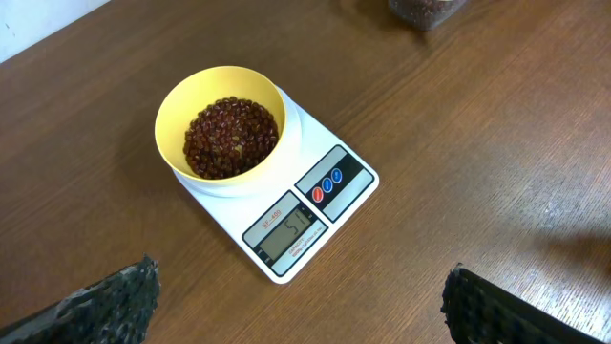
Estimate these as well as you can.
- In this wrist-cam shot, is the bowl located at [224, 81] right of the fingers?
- No
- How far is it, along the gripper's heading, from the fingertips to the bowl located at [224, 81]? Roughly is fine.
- 25cm
